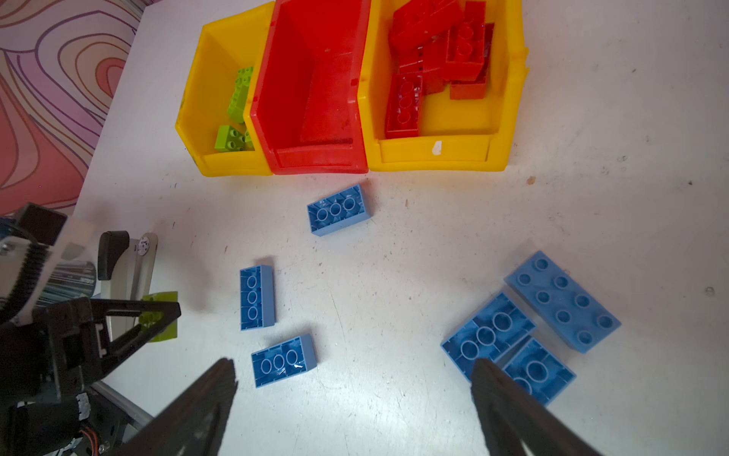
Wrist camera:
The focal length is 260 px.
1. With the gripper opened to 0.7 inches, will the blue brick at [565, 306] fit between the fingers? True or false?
false
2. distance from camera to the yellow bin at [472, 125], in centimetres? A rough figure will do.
25 centimetres
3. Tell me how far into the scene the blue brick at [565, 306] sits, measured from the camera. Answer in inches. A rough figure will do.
7 inches
